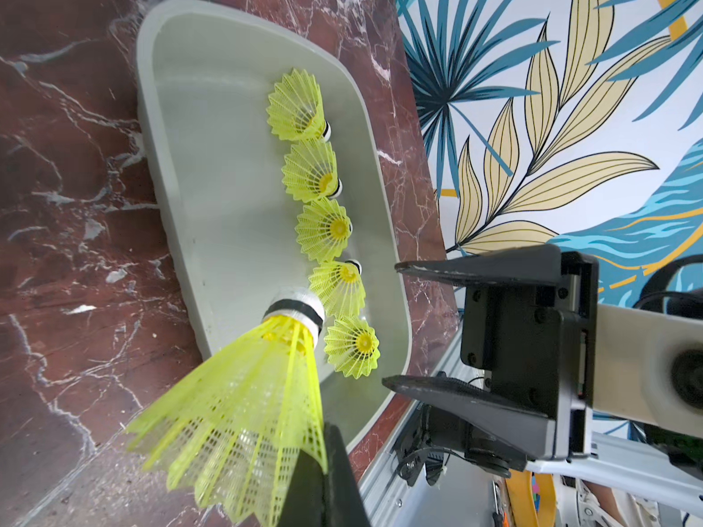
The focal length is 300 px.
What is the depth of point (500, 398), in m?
0.161
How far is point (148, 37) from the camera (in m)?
0.178
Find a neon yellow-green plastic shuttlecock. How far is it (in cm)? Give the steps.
Position in the image: (353, 353)
Opposite edges: (325, 348), (378, 346)
Size in pixels = sqrt((378 - 325)**2 + (348 - 346)**2) = 53 px
True size ~ 6.2 cm
Depth = focal length * true size / size in pixels = 300 * 6.2 / 53 = 35.1 cm
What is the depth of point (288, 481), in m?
0.084
